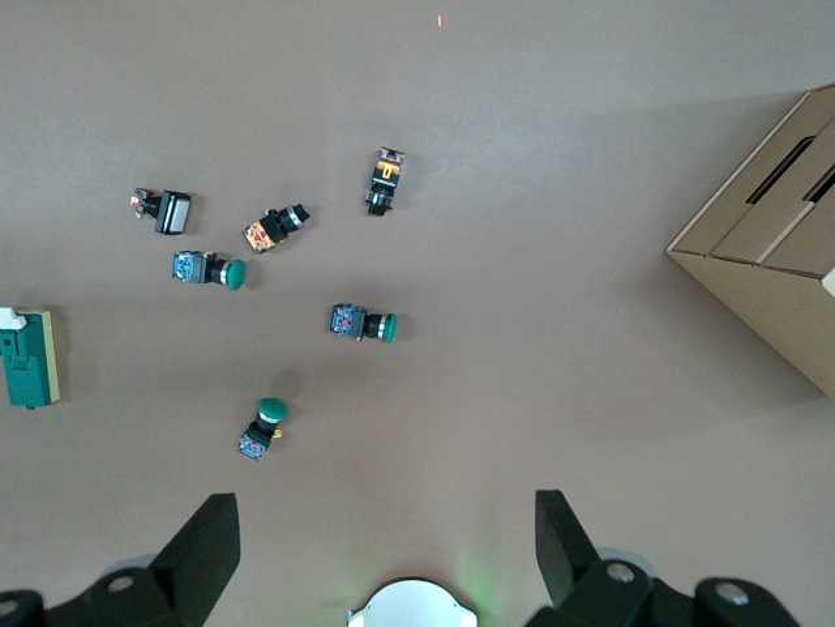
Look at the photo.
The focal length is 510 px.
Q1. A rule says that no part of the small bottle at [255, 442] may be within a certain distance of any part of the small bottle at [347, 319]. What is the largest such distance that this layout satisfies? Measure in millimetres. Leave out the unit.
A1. 120

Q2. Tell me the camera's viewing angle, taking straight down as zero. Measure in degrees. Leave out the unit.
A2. 12

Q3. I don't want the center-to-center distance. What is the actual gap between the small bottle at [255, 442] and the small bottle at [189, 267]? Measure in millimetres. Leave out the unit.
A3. 145

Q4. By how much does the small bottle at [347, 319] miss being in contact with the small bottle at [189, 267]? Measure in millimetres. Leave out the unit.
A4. 113

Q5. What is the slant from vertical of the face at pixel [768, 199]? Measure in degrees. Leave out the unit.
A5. 1

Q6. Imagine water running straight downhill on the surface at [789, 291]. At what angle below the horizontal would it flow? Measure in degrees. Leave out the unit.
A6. 90

